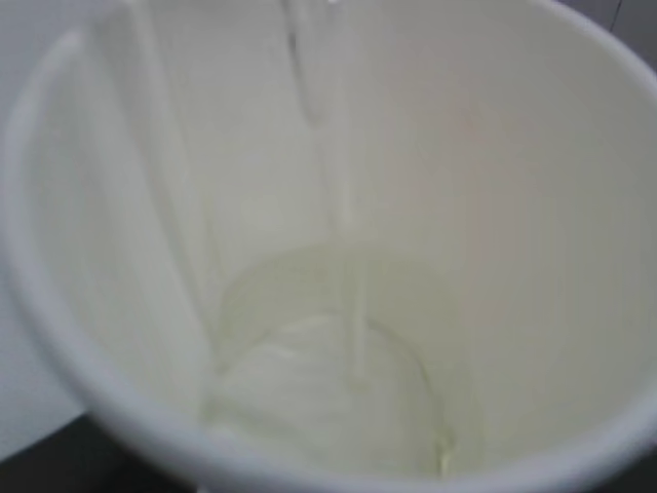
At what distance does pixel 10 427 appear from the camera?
0.906 ft

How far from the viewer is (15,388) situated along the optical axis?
29.4 cm

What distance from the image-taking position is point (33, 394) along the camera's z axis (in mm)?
292
